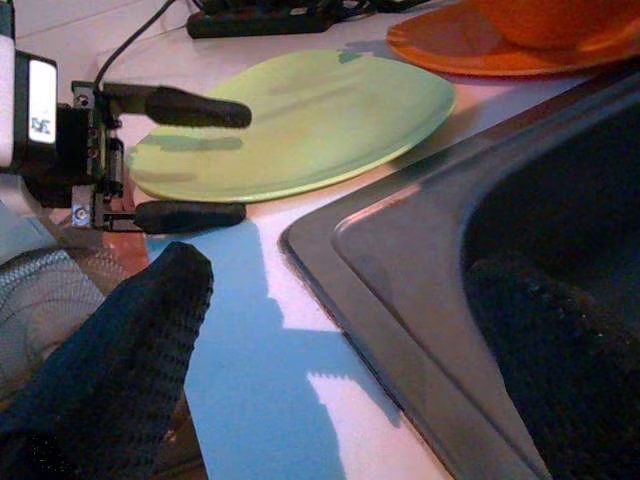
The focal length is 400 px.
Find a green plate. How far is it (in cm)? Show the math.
Position in the image: (336, 114)
Opposite edges: (130, 164), (450, 84)
Size in pixels = √((450 − 130)² + (164 − 84)²) = 330 px
Real size ≈ 23.2 cm
Distance = focal length × real size / size in pixels = 400 × 23.2 / 330 = 28.1 cm
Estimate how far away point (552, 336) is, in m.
0.070
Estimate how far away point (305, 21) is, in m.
0.497
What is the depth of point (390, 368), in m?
0.145
